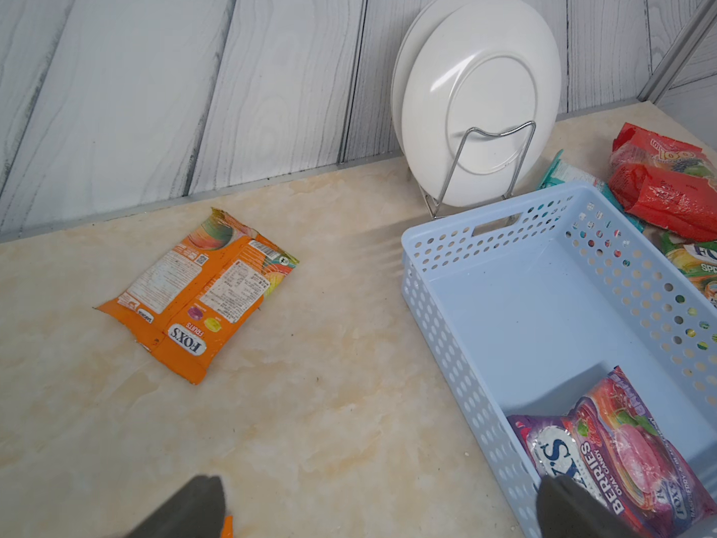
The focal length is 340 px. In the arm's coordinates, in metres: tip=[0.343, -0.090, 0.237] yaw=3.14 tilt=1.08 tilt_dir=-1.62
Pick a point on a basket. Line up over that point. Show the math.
Basket: pixel (542, 300)
Where the gripper would land: (350, 521)
Gap right in the picture ≈ 0.220 m
Gap up in the picture ≈ 0.205 m
Picture right, in the arm's axes = (cos(yaw), sin(yaw)) = (cos(3.14), sin(3.14)) = (-1.000, 0.002)
Picture up, in the arm's axes = (-sin(yaw), cos(yaw)) = (-0.002, -1.000)
Move = gap right × picture right + gap up × picture up = 0.220 × (-1.000, 0.002) + 0.205 × (-0.002, -1.000) = (-0.220, -0.205) m
Goal = tip + move = (0.343, -0.090) + (-0.220, -0.205) = (0.123, -0.295) m
Length of the move = √((-0.220)² + (-0.205)²) = 0.301 m
Already lined up (within 0.02 m)? 0.301 ≥ 0.02, so no
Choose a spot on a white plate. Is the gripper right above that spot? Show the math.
White plate: pixel (484, 77)
Where the gripper would land: (350, 521)
Gap right in the picture ≈ 0.121 m
Gap up in the picture ≈ 0.346 m
Picture right, in the arm's axes = (cos(yaw), sin(yaw)) = (cos(3.14), sin(3.14)) = (-1.000, 0.002)
Picture up, in the arm's axes = (-sin(yaw), cos(yaw)) = (-0.002, -1.000)
Move = gap right × picture right + gap up × picture up = 0.121 × (-1.000, 0.002) + 0.346 × (-0.002, -1.000) = (-0.122, -0.346) m
Goal = tip + move = (0.343, -0.090) + (-0.122, -0.346) = (0.221, -0.436) m
Length of the move = √((-0.122)² + (-0.346)²) = 0.367 m
Lined up (within 0.02 m)? 0.367 ≥ 0.02, so no
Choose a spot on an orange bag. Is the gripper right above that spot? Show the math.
Orange bag: pixel (192, 300)
Where the gripper would land: (350, 521)
Gap right in the picture ≈ -0.168 m
Gap up in the picture ≈ 0.179 m
Picture right, in the arm's axes = (cos(yaw), sin(yaw)) = (cos(3.14), sin(3.14)) = (-1.000, 0.002)
Picture up, in the arm's axes = (-sin(yaw), cos(yaw)) = (-0.002, -1.000)
Move = gap right × picture right + gap up × picture up = -0.168 × (-1.000, 0.002) + 0.179 × (-0.002, -1.000) = (0.168, -0.179) m
Goal = tip + move = (0.343, -0.090) + (0.168, -0.179) = (0.511, -0.269) m
Length of the move = √(0.168² + (-0.179)²) = 0.245 m
Lined up (within 0.02 m)? 0.245 ≥ 0.02, so no
